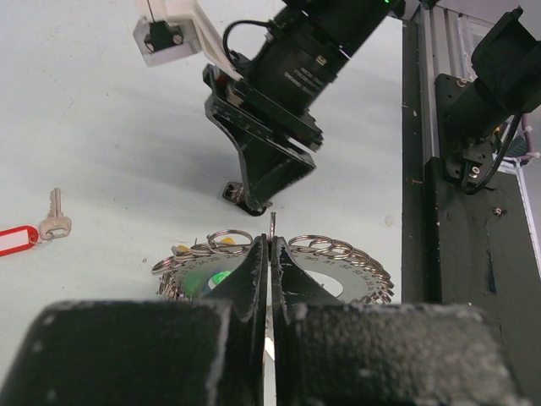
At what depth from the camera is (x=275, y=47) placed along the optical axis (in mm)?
230

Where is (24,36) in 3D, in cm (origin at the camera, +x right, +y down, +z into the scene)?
(-30.0, -20.3, 39.6)

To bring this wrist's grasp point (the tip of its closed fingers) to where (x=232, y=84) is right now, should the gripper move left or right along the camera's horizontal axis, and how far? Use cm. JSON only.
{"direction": "left", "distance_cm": 2.7}

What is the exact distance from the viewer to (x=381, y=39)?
1.766ft

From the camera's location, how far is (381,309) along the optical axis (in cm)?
3.5

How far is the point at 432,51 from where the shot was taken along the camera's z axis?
0.55m

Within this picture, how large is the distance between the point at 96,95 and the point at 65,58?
0.07m

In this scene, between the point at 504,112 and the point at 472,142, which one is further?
the point at 472,142

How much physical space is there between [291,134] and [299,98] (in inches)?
1.12

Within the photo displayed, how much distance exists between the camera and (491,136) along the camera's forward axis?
1.462ft

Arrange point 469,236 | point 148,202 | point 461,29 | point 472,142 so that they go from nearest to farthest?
point 148,202 → point 469,236 → point 472,142 → point 461,29

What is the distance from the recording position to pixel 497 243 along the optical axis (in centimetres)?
37.9

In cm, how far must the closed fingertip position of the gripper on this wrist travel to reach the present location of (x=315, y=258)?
3.2

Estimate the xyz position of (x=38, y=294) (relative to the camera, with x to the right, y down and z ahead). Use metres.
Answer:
(-0.193, 0.073, 0.269)

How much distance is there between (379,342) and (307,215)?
0.32 meters

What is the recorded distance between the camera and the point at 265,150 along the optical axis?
10.62 inches

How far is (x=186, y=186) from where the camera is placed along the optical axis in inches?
13.45

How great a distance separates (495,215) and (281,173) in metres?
0.29

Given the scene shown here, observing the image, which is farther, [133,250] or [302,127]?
[133,250]

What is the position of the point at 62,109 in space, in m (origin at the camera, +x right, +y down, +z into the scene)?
(-0.231, -0.105, 0.358)

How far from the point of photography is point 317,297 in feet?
0.27

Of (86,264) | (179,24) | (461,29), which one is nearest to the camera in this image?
(179,24)

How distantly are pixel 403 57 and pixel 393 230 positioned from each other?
0.33 meters

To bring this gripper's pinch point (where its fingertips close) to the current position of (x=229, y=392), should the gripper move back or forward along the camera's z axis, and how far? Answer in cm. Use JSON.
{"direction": "back", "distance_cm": 10.6}

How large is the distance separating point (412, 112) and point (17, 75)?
0.51 metres

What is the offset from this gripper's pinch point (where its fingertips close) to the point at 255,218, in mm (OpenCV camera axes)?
(-16, -4, 189)

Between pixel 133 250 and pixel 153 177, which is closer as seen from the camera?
pixel 133 250
